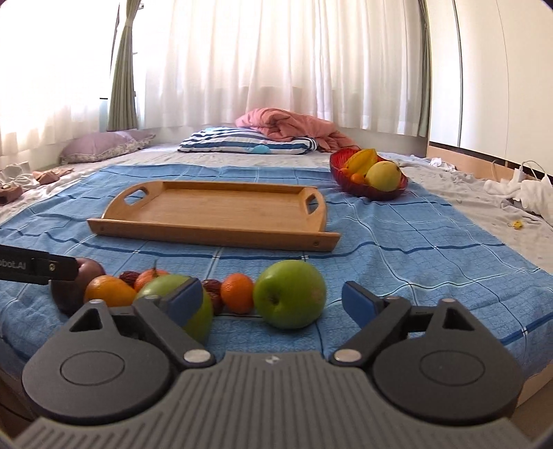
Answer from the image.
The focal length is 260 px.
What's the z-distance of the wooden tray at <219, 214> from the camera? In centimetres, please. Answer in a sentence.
The wooden tray at <219, 214> is at a depth of 43.4 centimetres.
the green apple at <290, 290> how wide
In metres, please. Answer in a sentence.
The estimated width of the green apple at <290, 290> is 0.058 metres.
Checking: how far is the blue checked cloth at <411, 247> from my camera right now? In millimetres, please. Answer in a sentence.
The range from the camera to the blue checked cloth at <411, 247> is 350 millimetres.
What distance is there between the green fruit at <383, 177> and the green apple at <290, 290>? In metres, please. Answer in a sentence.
Measured point to point, the green fruit at <383, 177> and the green apple at <290, 290> are 0.474 metres apart.
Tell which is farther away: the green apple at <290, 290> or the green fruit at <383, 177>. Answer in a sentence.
Comparing the green fruit at <383, 177> and the green apple at <290, 290>, the more distant object is the green fruit.
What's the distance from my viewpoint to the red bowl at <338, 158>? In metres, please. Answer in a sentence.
The distance from the camera to the red bowl at <338, 158> is 0.705 metres.
